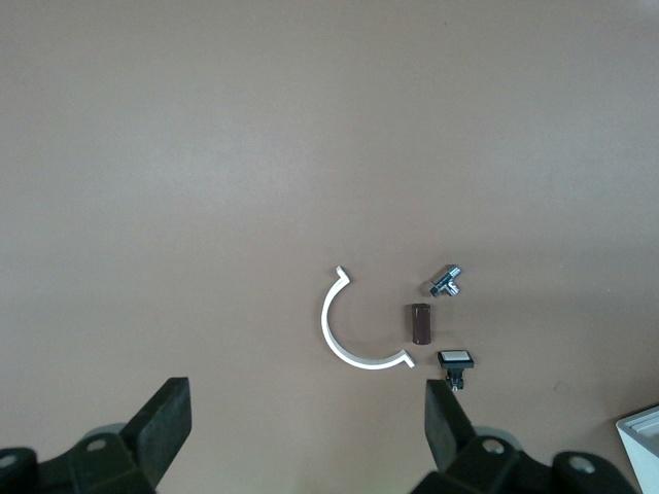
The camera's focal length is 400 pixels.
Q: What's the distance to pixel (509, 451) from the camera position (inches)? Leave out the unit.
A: 4.1
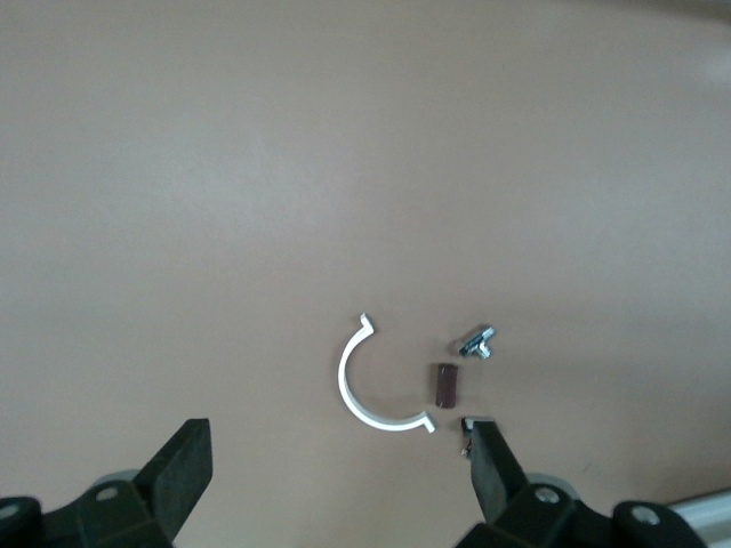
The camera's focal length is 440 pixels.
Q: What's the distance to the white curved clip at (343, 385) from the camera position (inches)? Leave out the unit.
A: 25.5
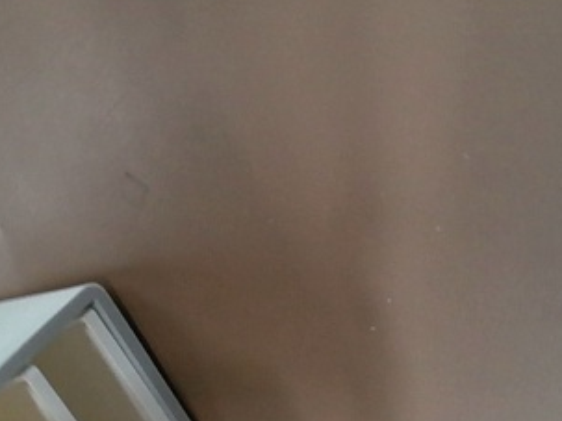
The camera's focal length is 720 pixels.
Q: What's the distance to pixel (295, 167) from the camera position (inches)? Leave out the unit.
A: 15.3
